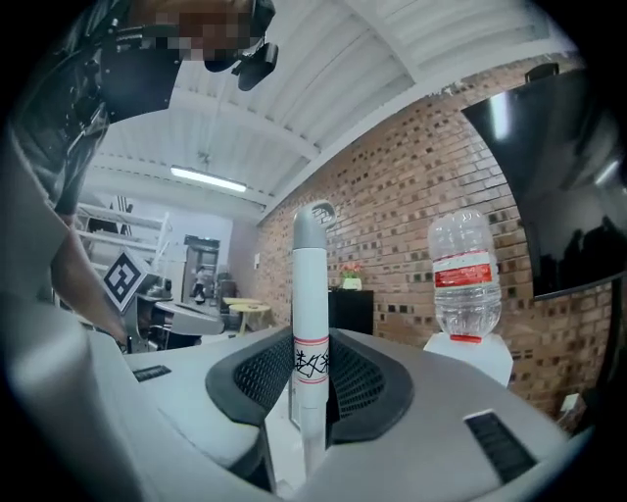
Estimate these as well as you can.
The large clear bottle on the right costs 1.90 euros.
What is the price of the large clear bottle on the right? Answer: 1.90 euros
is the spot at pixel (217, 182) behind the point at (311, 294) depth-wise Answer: Yes.
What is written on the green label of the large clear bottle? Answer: The label on the large clear bottle is red and white, not green.
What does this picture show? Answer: A fisheye view of an indoor room shows a white cylindrical object with a grey top upright in front of a dark gripper, with a large water bottle, a brick wall and a dark screen behind it.
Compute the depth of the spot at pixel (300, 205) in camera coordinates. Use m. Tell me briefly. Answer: Around 2.00 m.
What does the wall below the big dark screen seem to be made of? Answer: It seems to be made of brick.
